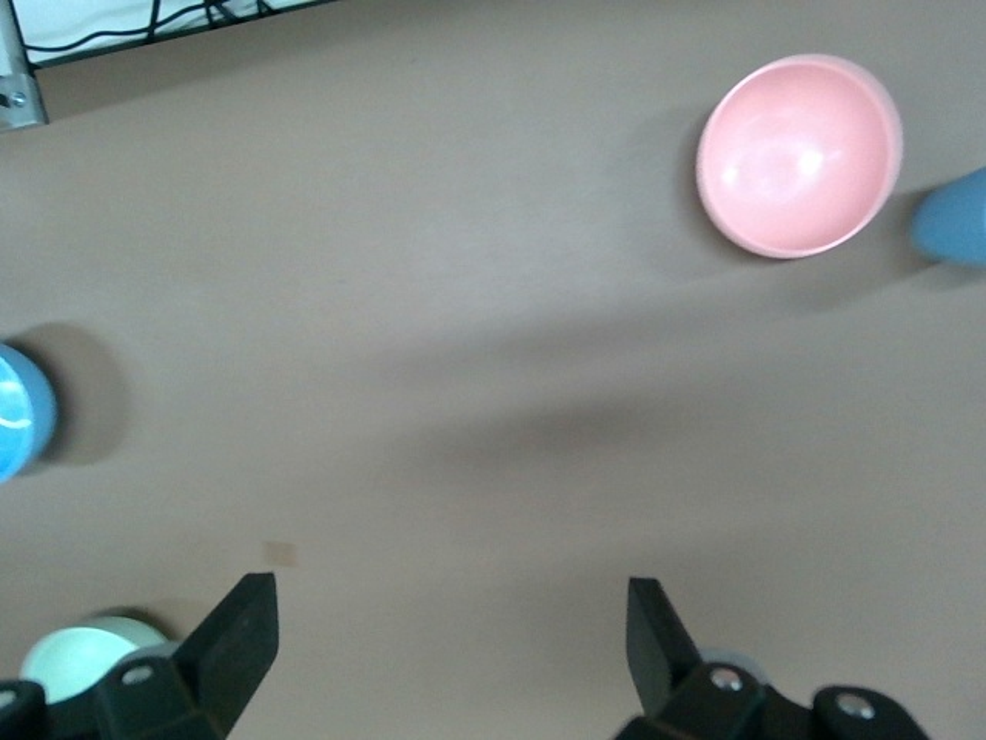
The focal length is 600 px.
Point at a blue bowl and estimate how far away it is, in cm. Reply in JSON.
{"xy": [28, 409], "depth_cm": 49.8}
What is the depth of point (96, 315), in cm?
53.5
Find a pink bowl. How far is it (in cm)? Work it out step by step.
Position in the image: (803, 142)
Endpoints: (733, 89), (867, 223)
Apparent size = √((867 − 733)² + (223 − 89)²) = 190 px
Physical size ≈ 13.5 cm
Distance = focal length × physical size ÷ apparent size = 600 × 13.5 ÷ 190 = 42.6 cm
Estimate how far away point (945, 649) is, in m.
0.518
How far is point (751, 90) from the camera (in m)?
0.423
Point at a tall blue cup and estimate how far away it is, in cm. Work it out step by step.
Position in the image: (949, 219)
Endpoints: (948, 184), (948, 261)
Apparent size = 261 − 184 = 77 px
Physical size ≈ 5.6 cm
Distance = focal length × physical size ÷ apparent size = 600 × 5.6 ÷ 77 = 43.6 cm
